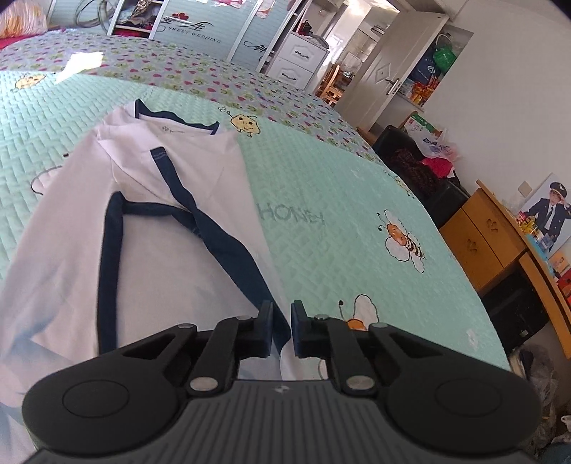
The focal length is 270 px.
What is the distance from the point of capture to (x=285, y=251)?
32.8 centimetres

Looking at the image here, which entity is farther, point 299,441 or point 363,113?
point 363,113

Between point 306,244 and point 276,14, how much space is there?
2.096m

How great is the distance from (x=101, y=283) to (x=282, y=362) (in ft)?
0.554

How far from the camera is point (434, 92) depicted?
67.78 inches

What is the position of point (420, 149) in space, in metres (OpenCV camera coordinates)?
(0.926, -0.626, 1.528)

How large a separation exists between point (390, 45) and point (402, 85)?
53.6 cm

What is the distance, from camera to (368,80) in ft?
7.390

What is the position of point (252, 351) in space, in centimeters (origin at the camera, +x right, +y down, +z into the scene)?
(-1.2, 4.2, 9.8)

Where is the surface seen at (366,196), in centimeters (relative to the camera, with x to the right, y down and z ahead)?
(19.5, -10.8, 58.9)

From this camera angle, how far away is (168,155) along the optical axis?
32.9cm

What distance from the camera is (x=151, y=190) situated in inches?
11.08

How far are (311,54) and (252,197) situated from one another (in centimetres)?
197.3

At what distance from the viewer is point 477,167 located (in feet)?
4.507

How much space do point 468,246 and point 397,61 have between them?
1866 millimetres

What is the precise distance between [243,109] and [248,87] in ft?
0.825

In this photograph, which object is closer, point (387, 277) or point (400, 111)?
point (387, 277)

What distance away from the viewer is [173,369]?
66 millimetres

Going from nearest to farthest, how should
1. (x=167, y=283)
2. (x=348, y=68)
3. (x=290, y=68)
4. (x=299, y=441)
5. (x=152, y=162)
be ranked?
(x=299, y=441)
(x=167, y=283)
(x=152, y=162)
(x=290, y=68)
(x=348, y=68)

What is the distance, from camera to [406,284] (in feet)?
1.372

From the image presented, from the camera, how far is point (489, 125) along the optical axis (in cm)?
128.7

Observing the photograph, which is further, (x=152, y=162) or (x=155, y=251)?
(x=152, y=162)

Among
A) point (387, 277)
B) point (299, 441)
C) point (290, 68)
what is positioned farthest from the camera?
point (290, 68)
